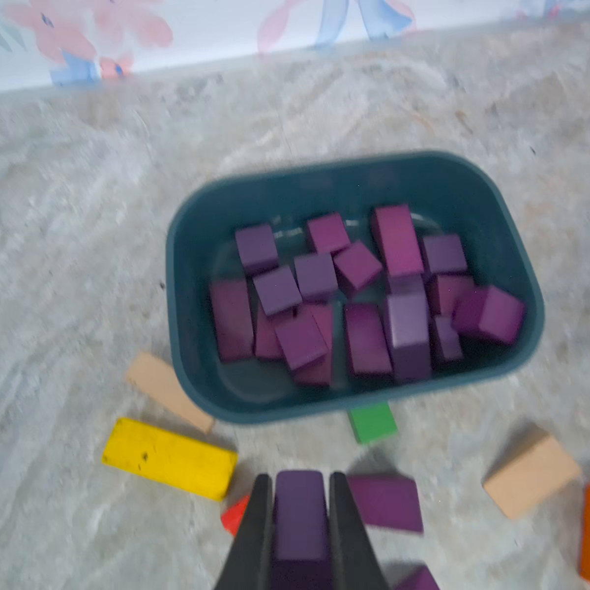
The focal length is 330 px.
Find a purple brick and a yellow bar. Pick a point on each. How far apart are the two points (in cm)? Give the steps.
Purple brick: at (488, 314), depth ≈ 21.8 cm
Yellow bar: at (174, 459), depth ≈ 22.8 cm
Difference in the image plane ≈ 23.1 cm
Depth difference = 22.8 - 21.8 = 1.0 cm
Total distance = √(difference in the image plane² + depth difference²) = √(23.1² + 1.0²) = 23.1 cm
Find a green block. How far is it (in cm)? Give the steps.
Pixel: (373, 423)
Opposite edges: (353, 429), (393, 416)
Span in the image = √((393 - 353)² + (429 - 416)²) = 42 px
Actual span ≈ 3.0 cm
Distance from the camera = focal length × actual span / span in the image = 330 × 3.0 / 42 = 23.6 cm
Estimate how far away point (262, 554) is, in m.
0.065
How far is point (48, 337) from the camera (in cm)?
26.7
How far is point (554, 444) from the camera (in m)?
0.230
